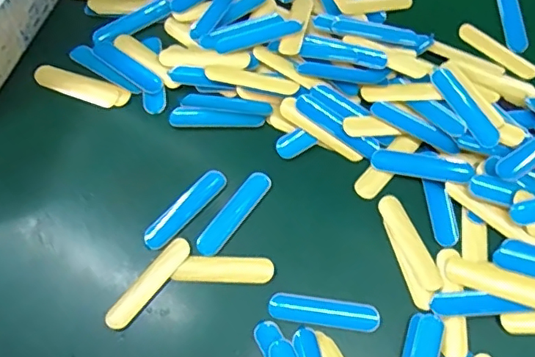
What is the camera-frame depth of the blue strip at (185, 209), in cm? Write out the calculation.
Edge pixels: (145, 246), (222, 173)
Real size across the view ≈ 6.6 cm
Apparent size = sqrt((222 - 145)^2 + (246 - 173)^2) = 106 px
Focal length ≈ 530 px
Depth = focal length * real size / apparent size = 530 * 6.6 / 106 = 33.0 cm
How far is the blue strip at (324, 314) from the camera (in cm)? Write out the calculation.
Edge pixels: (267, 304), (381, 321)
Real size across the view ≈ 6.6 cm
Apparent size = sqrt((381 - 267)^2 + (321 - 304)^2) = 115 px
Depth = focal length * real size / apparent size = 530 * 6.6 / 115 = 30.4 cm
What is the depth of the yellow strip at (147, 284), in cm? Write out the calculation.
Edge pixels: (187, 241), (109, 328)
Real size across the view ≈ 6.9 cm
Apparent size = sqrt((187 - 109)^2 + (328 - 241)^2) = 117 px
Depth = focal length * real size / apparent size = 530 * 6.9 / 117 = 31.3 cm
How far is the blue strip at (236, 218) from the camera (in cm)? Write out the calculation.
Edge pixels: (265, 174), (200, 254)
Real size across the view ≈ 6.4 cm
Apparent size = sqrt((265 - 200)^2 + (254 - 174)^2) = 103 px
Depth = focal length * real size / apparent size = 530 * 6.4 / 103 = 32.9 cm
